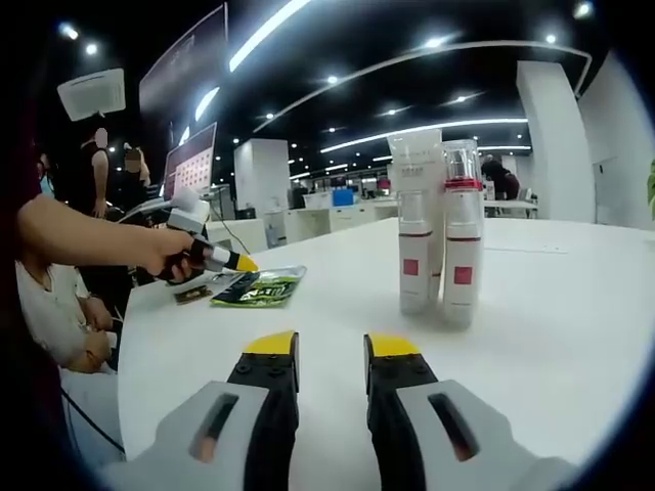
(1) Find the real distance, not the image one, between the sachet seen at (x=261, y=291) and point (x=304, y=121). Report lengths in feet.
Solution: 16
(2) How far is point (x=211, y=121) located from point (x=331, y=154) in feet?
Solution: 10
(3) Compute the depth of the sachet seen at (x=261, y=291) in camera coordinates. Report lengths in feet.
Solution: 1
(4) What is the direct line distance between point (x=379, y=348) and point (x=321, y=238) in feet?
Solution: 2
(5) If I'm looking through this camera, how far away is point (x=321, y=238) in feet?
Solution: 2
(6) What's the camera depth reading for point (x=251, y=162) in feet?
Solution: 14
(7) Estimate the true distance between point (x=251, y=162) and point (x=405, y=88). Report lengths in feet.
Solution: 12
